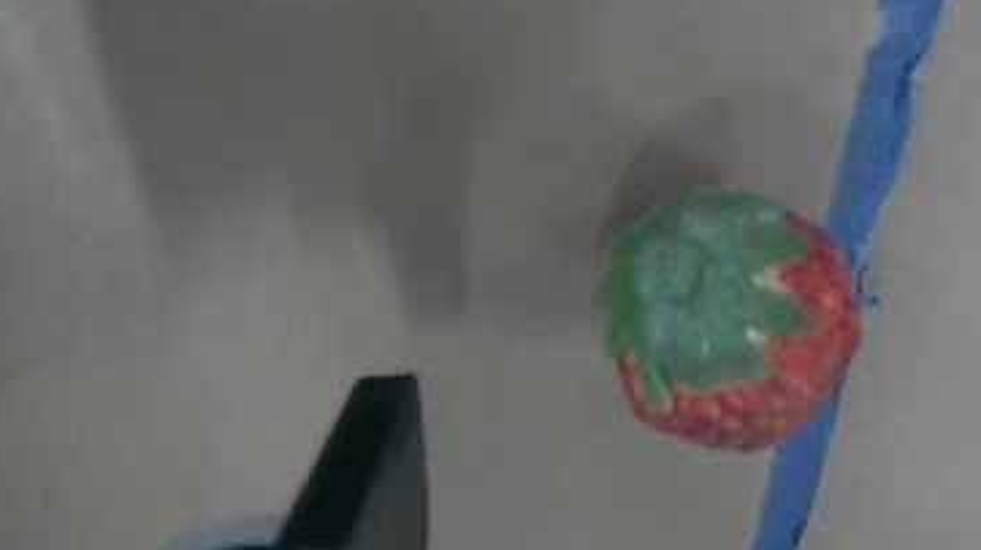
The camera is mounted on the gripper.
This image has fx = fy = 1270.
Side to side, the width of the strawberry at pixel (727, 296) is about 3cm.
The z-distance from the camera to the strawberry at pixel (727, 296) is 15cm.
